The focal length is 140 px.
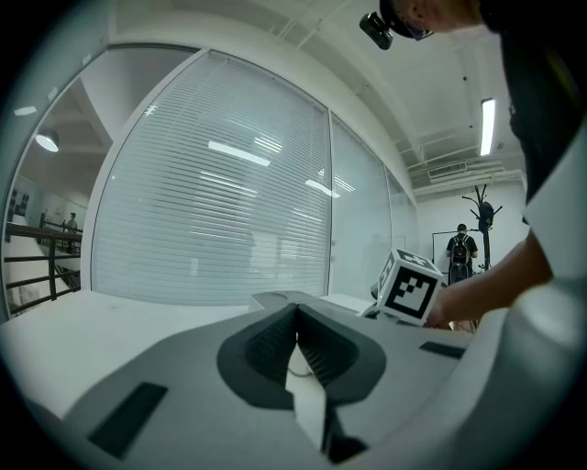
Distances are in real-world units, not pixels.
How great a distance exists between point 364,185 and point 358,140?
0.568 m

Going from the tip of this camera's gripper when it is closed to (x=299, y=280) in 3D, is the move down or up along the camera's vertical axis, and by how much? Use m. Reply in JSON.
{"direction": "down", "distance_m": 0.176}

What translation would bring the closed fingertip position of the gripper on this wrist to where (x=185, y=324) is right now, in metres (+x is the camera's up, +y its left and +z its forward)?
(-0.183, 0.293, 0.162)

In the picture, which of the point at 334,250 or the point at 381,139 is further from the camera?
the point at 381,139

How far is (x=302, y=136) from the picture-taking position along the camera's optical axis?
0.778 metres

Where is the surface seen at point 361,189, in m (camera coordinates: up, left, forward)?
(0.401, -0.599, 1.112)

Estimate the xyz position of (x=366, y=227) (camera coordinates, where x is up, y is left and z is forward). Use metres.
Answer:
(0.067, -0.613, 1.087)

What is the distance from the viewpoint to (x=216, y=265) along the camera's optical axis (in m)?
0.472

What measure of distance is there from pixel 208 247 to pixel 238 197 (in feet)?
0.762

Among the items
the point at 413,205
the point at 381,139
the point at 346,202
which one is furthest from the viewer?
the point at 413,205

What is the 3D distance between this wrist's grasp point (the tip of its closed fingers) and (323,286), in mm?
715

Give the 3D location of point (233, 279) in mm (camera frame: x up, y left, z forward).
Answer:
(-174, 235, 502)

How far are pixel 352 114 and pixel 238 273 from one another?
6.558ft

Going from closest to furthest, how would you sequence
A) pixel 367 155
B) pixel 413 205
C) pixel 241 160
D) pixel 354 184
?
pixel 241 160, pixel 354 184, pixel 367 155, pixel 413 205

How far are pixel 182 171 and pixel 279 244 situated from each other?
1.653ft

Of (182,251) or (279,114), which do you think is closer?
(182,251)

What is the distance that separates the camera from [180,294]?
14.87 inches

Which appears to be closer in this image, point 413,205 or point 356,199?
point 356,199

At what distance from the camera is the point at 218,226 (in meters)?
0.489

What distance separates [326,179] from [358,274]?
0.728 meters

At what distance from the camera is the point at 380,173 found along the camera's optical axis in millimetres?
1452

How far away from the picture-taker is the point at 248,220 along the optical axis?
56.0 cm

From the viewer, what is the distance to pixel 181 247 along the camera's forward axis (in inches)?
15.81

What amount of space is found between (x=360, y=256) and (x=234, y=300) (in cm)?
91.3

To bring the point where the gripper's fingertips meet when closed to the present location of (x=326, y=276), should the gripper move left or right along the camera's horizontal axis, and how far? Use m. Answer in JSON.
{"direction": "right", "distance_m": 0.181}

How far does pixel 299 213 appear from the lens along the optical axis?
71.1 centimetres

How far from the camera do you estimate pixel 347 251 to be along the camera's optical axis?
35.53 inches
